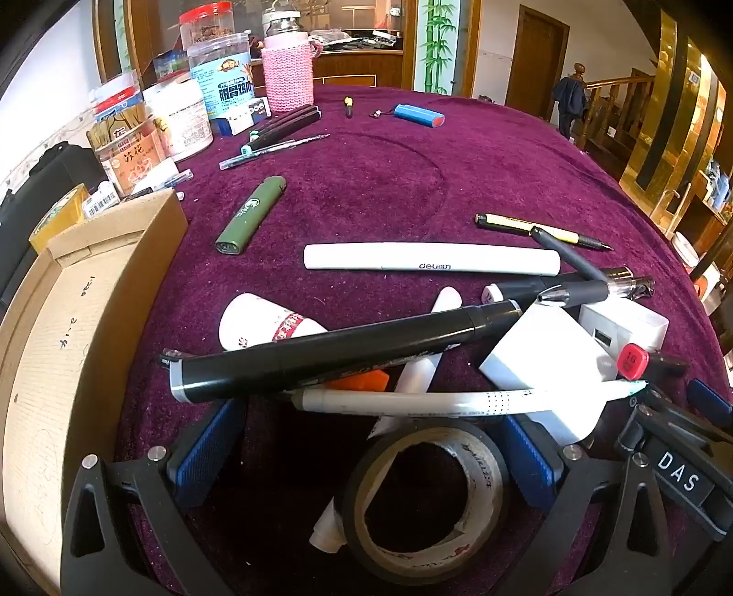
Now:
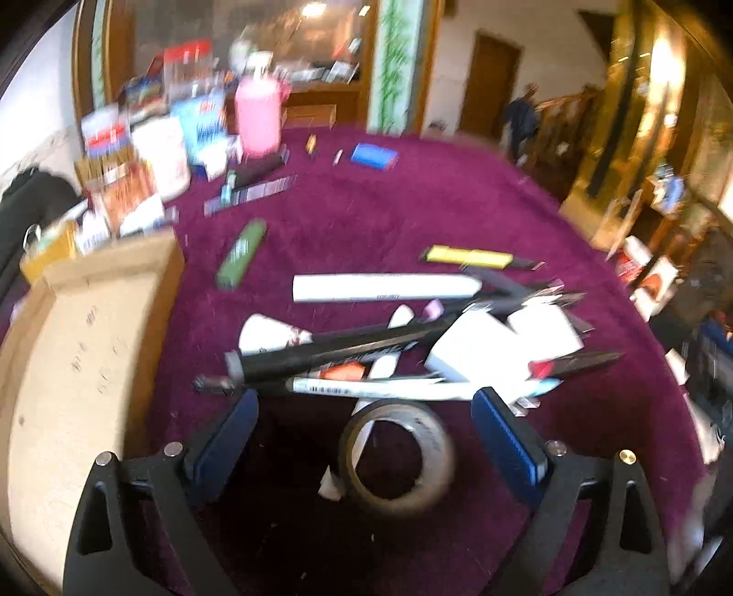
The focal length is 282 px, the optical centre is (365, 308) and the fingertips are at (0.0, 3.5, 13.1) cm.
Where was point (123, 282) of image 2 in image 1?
[122, 250]
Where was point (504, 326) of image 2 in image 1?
[577, 324]
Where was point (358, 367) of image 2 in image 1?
[381, 374]
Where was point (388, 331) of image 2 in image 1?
[431, 321]
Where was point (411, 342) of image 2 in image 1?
[456, 342]
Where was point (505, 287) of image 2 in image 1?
[582, 266]
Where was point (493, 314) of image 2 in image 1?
[565, 309]
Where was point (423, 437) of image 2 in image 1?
[470, 467]
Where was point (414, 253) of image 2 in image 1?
[465, 218]
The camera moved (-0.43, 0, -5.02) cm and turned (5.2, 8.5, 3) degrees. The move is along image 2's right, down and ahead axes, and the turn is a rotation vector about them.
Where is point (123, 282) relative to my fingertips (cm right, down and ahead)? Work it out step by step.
Same point in image 1: (122, 250)
Lens distortion: too large to triangulate
Estimated depth ≈ 19.1 cm
Right of the camera ≈ -22.6 cm
Down from the camera ≈ -2.4 cm
Offset = (right, down, depth) − fingertips = (-22.6, -2.4, 19.1) − (0.0, 3.5, 13.1) = (-22.6, -5.9, 6.0) cm
Would the fingertips close on that exact spot? no
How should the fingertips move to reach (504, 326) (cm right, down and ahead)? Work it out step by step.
Same point in image 1: (577, 324)
Lens distortion: too large to triangulate
Estimated depth ≈ 17.1 cm
Right of the camera ≈ 9.2 cm
Down from the camera ≈ 1.2 cm
Offset = (right, down, depth) − fingertips = (9.2, 1.2, 17.1) − (0.0, 3.5, 13.1) = (9.2, -2.3, 4.0) cm
Would the fingertips close on that exact spot? no
